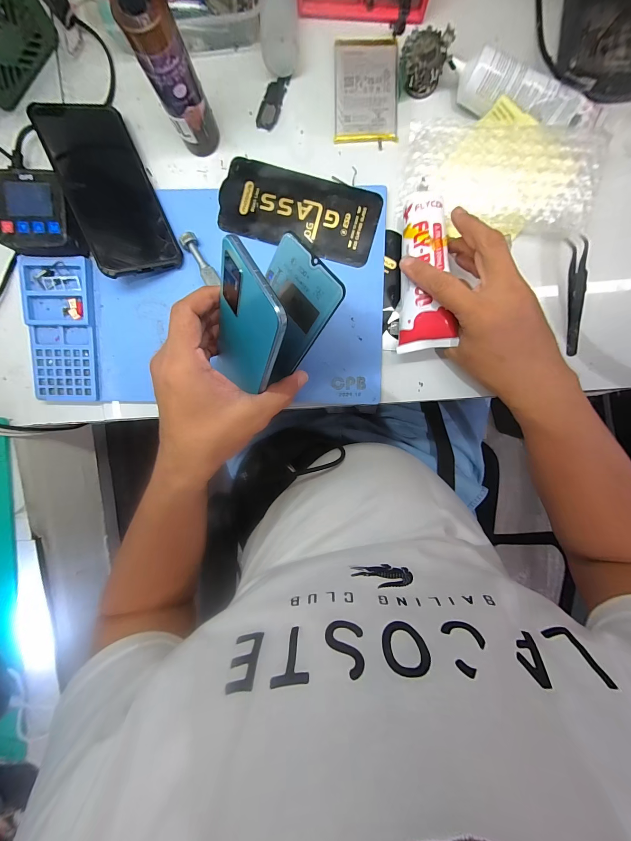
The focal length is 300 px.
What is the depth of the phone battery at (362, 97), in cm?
30.1
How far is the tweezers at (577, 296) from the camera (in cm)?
30.7
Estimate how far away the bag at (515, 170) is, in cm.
29.3
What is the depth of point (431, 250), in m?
0.272
